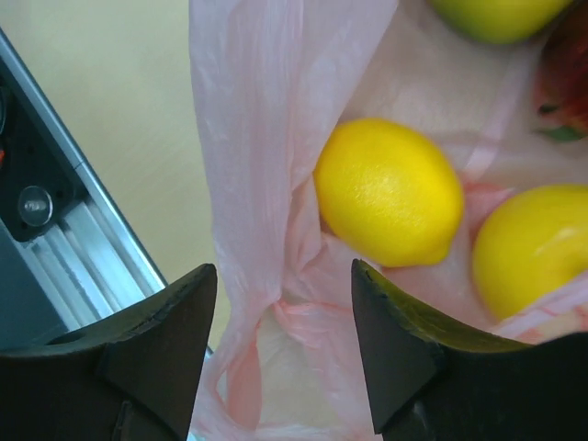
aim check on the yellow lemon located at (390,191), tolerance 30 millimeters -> No
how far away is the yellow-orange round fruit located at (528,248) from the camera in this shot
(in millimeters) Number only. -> 169
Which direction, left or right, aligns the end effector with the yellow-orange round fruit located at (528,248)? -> right
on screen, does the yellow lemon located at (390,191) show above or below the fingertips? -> Above
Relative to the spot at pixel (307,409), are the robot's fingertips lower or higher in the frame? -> Higher
